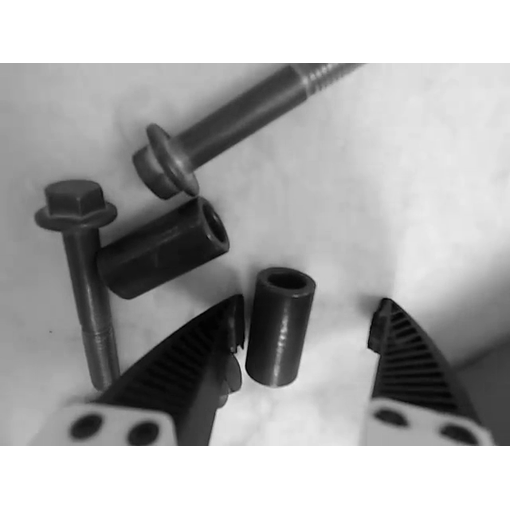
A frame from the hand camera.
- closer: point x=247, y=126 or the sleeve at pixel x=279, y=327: point x=247, y=126
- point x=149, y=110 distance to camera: 9.5 centimeters
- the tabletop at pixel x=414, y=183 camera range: 10.1 centimeters
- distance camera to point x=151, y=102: 9.4 centimeters
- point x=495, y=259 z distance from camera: 11.0 centimeters
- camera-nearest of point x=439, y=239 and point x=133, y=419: point x=133, y=419
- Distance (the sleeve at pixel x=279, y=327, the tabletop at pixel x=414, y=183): 5.6 centimeters
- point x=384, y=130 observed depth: 9.6 centimeters
